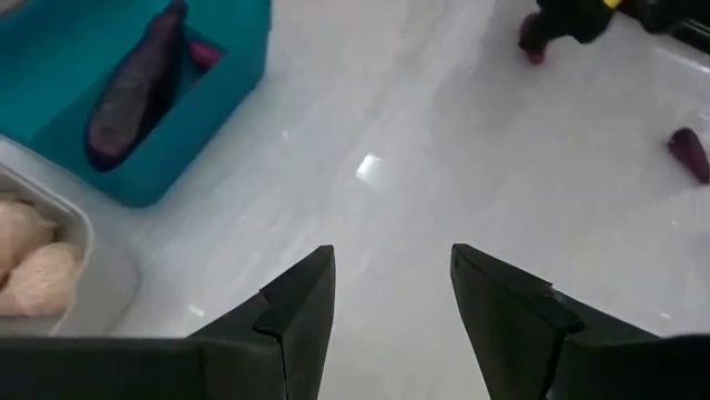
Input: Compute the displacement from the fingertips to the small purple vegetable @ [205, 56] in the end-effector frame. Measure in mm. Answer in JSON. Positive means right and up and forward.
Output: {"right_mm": -131, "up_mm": 68, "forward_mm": 208}
